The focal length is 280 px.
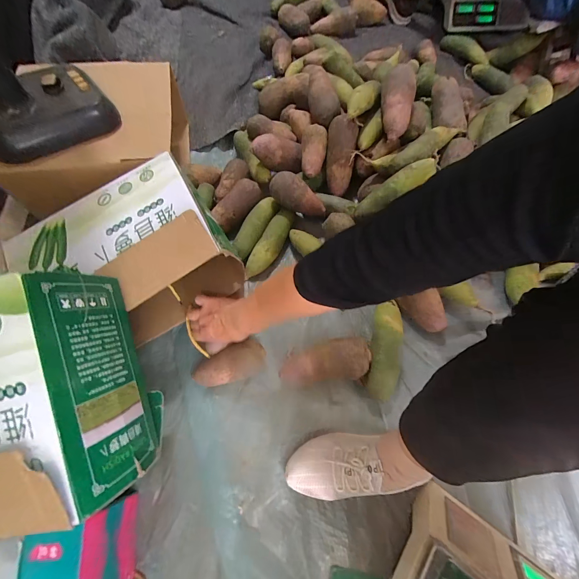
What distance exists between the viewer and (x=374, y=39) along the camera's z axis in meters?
1.188

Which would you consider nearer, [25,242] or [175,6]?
[25,242]

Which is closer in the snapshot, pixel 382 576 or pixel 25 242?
pixel 382 576

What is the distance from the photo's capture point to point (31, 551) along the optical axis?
13.01 inches

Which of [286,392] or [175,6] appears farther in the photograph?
[175,6]

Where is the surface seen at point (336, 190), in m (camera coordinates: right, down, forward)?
(0.122, -0.256, 0.737)

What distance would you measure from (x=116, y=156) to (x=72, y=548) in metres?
0.813

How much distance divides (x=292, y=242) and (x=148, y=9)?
52.52 inches

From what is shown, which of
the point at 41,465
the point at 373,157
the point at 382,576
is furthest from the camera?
the point at 373,157

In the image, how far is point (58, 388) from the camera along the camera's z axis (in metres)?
0.302

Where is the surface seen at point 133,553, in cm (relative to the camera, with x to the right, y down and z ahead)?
(-23.7, 40.0, 43.2)

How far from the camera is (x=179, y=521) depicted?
45.1cm

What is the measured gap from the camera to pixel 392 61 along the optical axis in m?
0.904

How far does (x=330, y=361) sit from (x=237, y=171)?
1.686 ft

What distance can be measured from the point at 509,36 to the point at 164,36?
1.358m

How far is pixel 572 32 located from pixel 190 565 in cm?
168.6

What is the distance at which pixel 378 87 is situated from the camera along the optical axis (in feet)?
2.212

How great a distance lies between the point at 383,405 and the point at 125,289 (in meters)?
0.495

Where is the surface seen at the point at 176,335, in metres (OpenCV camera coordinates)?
(-0.234, 0.096, 0.590)

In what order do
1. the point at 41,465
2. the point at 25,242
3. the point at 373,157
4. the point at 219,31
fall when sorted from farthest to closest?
the point at 219,31 > the point at 373,157 > the point at 25,242 > the point at 41,465

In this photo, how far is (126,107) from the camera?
0.724m

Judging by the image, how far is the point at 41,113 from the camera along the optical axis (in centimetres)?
54.7

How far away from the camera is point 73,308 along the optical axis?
34.2cm
